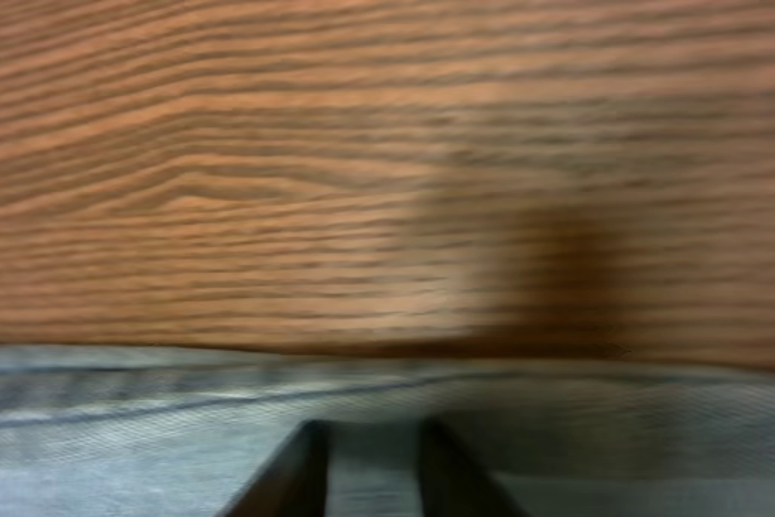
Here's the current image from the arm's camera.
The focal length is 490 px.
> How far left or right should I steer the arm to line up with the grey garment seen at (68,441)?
Left 0.075 m
